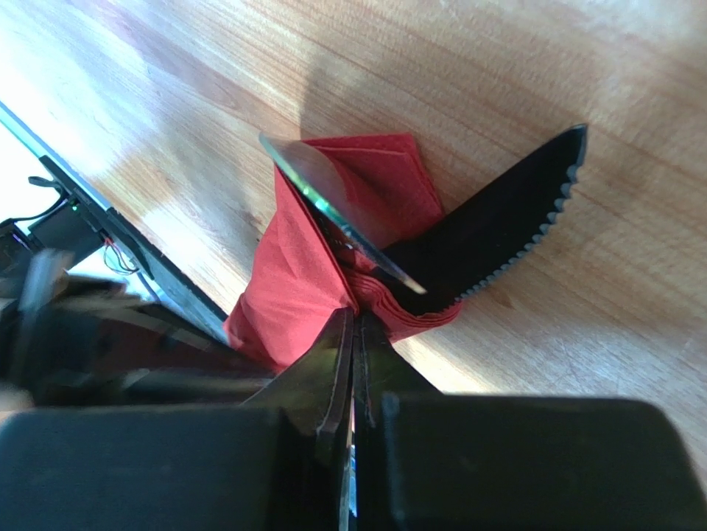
Prompt: The black knife at (x=498, y=227) and the shiny utensil at (x=331, y=205): distance in cm?
Response: 3.3

Prompt: I need to know if point (x=93, y=201) is closer than 40 centimeters to the camera. (Y/N)
Response: N

Prompt: How far into the scene is the shiny utensil at (x=331, y=205), counting from the camera in cm?
Response: 9.7

Prompt: Point (x=47, y=58) vs point (x=193, y=181): how much deeper into the scene is the first in cm?
Response: 4.2

Prompt: Estimate depth: the black knife at (x=498, y=227). Give it in cm.
Response: 8.2

Prompt: How far is point (x=476, y=354) from me, looking through this camera in cm?
Response: 12.6

Prompt: Answer this for the image: point (x=535, y=90) closer to the camera than point (x=133, y=370)? (Y/N)
Response: Y

Prompt: Is point (x=431, y=344) less than 20 centimeters away from where the picture was taken? (Y/N)
Response: Y

